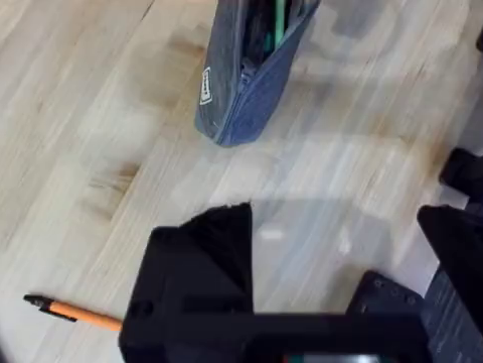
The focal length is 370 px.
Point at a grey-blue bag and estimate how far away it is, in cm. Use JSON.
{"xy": [243, 86], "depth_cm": 35.0}
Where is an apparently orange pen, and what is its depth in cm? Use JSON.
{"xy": [55, 308], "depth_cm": 41.1}
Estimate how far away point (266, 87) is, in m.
0.374
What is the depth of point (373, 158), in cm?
43.1
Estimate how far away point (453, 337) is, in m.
1.200
